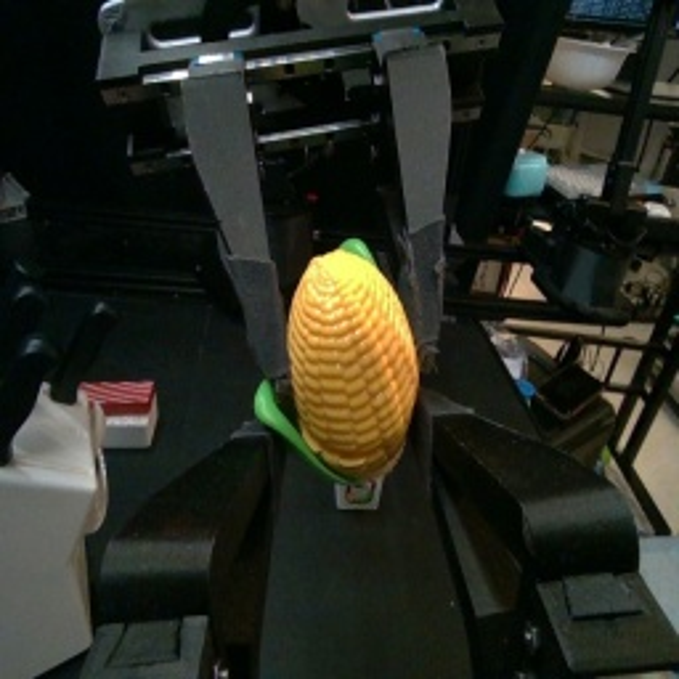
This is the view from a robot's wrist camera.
(1) how much further is the spot at (112, 433) than the spot at (282, 629) from the cam
Use a full sentence.
Solution: Relative to the spot at (282, 629), the spot at (112, 433) is further back by 8 cm.
(2) Say the depth of the spot at (200, 611). Use a full sentence.
Solution: As far as I can tell, the spot at (200, 611) is 7 cm from the camera.
(3) How far away does the spot at (566, 558) sit from the point where this was shot? Use a full sentence.
Solution: The spot at (566, 558) appears at a camera distance of 7 cm.
(4) Find the distance between the spot at (123, 574) and the camera. Use a full sentence.
Solution: Relative to the camera, the spot at (123, 574) sits at a depth of 7 cm.
(5) Would the spot at (513, 311) be farther from the viewpoint than the spot at (173, 629)? Yes or no?
Solution: yes
(6) How much distance lies between the spot at (282, 629) and the spot at (173, 629), point to point? Use a full sentence.
Solution: The 3D distance between the spot at (282, 629) and the spot at (173, 629) comes to 21 cm.
